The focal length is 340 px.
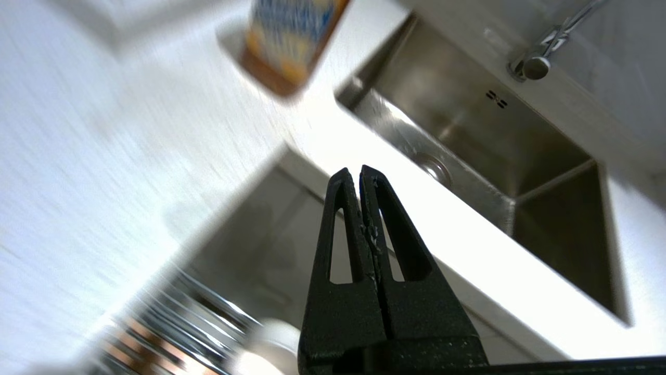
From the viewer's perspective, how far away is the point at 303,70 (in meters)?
0.347

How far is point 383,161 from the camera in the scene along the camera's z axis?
39.2 cm

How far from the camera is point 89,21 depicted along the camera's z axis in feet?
1.053
